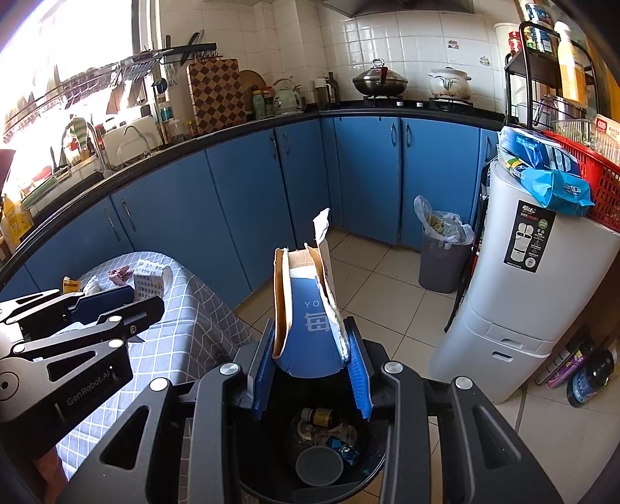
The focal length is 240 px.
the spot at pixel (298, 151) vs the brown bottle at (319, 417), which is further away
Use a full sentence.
Of the spot at pixel (298, 151) and the brown bottle at (319, 417), the one with the larger depth is the spot at pixel (298, 151).
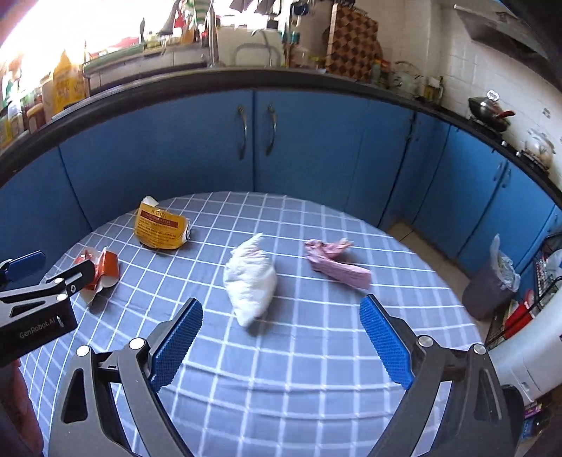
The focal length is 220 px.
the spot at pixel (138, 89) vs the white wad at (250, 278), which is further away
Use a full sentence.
Of the spot at pixel (138, 89) and the white wad at (250, 278), the one with the larger depth is the spot at pixel (138, 89).
